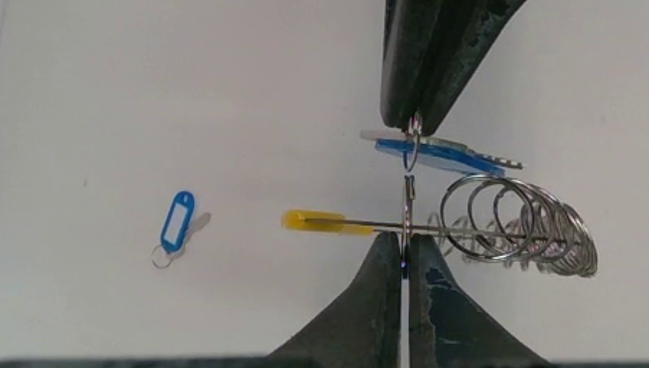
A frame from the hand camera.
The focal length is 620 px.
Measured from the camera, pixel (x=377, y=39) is 41 cm away.
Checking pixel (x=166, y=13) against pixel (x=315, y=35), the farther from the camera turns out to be pixel (x=166, y=13).
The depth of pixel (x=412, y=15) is 11 cm.
